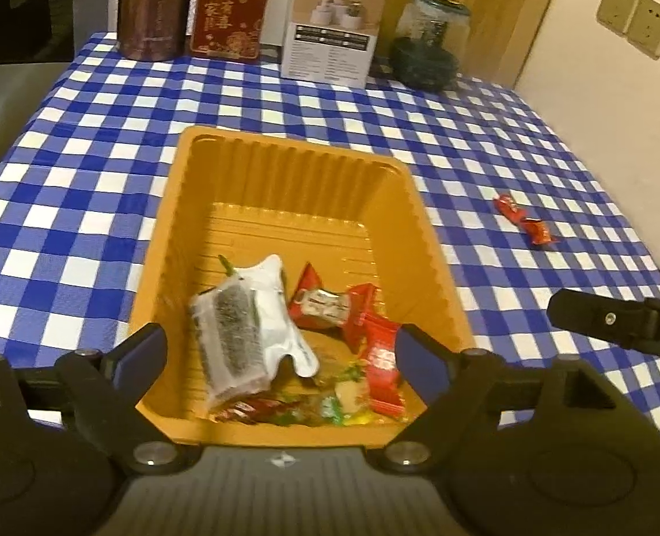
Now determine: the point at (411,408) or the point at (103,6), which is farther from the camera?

The point at (103,6)

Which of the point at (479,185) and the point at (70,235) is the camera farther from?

The point at (479,185)

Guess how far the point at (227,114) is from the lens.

49.8 cm

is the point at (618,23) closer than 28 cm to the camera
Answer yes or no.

No

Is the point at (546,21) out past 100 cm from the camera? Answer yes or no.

No

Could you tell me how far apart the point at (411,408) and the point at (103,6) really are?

102.2 cm

